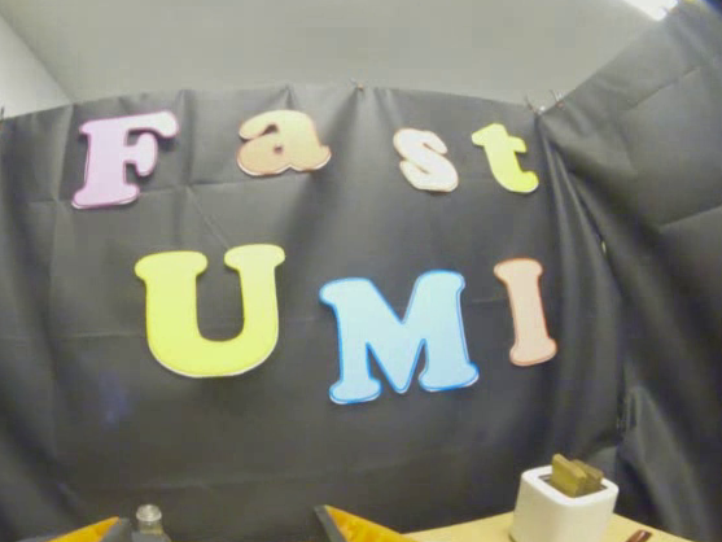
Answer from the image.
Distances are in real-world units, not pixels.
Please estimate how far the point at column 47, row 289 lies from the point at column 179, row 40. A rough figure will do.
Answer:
About 2214 mm.
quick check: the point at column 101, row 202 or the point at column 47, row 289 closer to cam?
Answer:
The point at column 47, row 289.
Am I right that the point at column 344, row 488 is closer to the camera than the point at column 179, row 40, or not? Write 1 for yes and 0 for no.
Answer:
1
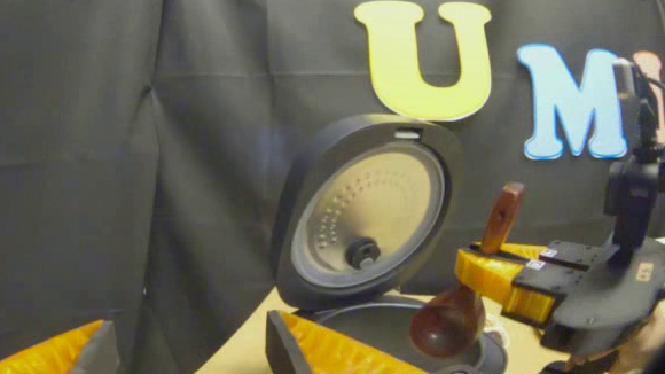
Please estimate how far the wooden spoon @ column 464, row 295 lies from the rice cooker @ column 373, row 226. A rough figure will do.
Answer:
About 170 mm.
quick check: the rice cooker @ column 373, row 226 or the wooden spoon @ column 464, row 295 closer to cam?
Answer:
The wooden spoon.
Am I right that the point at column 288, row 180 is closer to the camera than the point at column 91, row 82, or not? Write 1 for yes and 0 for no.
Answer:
1
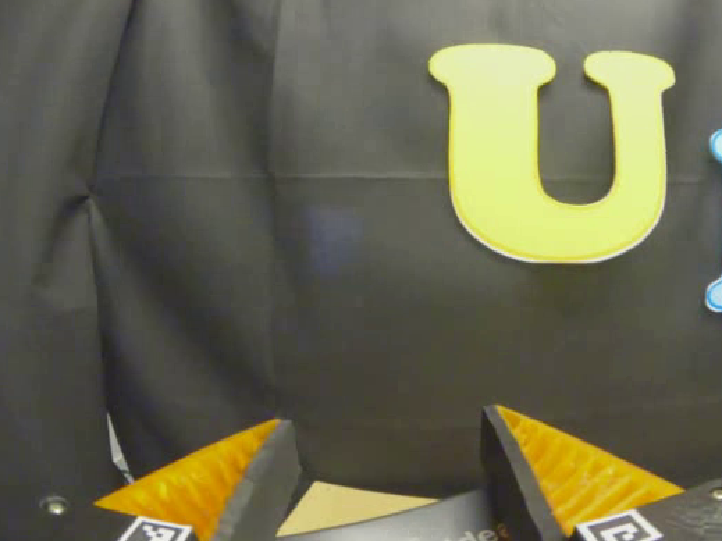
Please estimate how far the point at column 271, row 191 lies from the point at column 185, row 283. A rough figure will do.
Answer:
About 202 mm.
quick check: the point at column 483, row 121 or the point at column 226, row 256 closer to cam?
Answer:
The point at column 483, row 121.
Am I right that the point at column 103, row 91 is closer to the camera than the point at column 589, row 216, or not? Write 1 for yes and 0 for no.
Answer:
0
